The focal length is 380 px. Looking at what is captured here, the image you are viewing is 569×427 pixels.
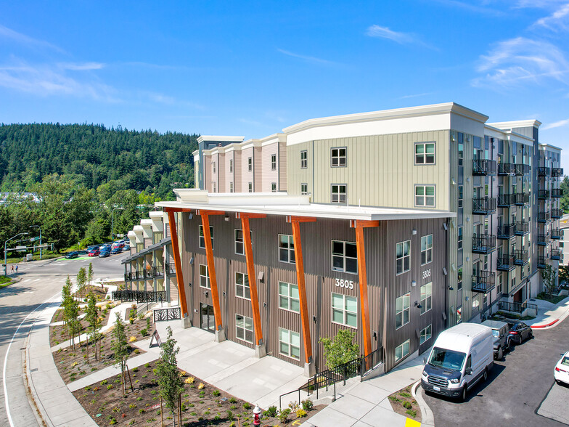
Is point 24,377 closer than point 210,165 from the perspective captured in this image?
Yes

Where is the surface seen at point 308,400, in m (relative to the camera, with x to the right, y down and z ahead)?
(0.99, 7.87, 15.88)

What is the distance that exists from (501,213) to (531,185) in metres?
9.41

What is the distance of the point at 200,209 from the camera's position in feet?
80.7

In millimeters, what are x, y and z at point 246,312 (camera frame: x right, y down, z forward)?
(-2509, 6516, 24846)

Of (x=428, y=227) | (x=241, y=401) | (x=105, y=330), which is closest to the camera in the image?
(x=241, y=401)

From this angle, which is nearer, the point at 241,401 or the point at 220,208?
the point at 241,401

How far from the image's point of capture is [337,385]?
58.4ft

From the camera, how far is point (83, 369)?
24.7 metres

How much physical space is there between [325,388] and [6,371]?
22618 millimetres

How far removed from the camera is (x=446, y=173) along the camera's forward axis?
22.9m

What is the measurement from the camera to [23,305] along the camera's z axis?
146 feet

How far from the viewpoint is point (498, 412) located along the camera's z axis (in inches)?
595

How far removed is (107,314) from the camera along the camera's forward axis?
38120mm

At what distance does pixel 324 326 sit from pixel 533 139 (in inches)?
1199

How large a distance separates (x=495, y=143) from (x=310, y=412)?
2507 cm

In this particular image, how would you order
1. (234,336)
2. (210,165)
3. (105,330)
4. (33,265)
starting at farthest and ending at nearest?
(33,265) > (210,165) > (105,330) > (234,336)

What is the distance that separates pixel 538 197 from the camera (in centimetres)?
4016

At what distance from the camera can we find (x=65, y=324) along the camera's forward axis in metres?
33.9

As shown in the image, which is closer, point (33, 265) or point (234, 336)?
point (234, 336)

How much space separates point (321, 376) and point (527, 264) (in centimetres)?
2854

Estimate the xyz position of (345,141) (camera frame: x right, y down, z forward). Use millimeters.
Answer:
(4403, -5189, 27080)

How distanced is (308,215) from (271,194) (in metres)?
11.6
